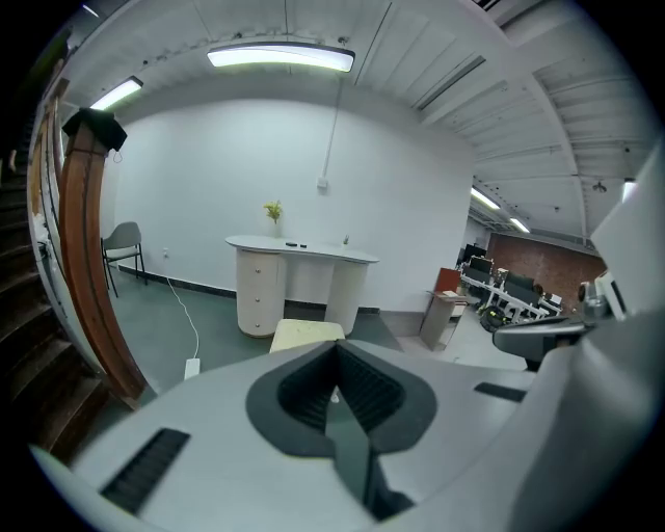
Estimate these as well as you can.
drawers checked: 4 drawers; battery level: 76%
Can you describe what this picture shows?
A wide-angle view of a white-walled room with a desk holding yellow flowers, a chair, a wooden post and stairs on the left, and an office area on the right.

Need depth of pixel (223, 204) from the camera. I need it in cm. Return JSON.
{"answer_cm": 131}

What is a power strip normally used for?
It is used to plug several electrical devices into one wall outlet.

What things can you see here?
Desk, yellow flowers, chair, stairs, wooden post, power strip, ceiling lights, gripper

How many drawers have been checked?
4 drawers have been checked.

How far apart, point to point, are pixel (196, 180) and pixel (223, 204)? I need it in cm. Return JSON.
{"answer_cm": 44}

